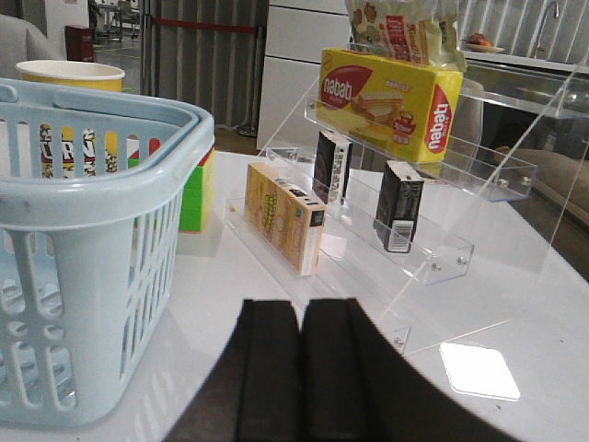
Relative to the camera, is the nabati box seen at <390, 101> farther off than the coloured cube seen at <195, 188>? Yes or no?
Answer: No
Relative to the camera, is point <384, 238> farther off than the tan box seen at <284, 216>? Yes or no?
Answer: No
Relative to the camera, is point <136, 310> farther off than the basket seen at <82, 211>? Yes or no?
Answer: Yes
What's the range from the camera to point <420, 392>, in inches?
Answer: Point <420, 392> sits about 3.1 in away.
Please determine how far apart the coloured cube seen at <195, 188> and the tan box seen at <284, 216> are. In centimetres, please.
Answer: Just about 11.9 cm.
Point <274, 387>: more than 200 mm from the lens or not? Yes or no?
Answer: No
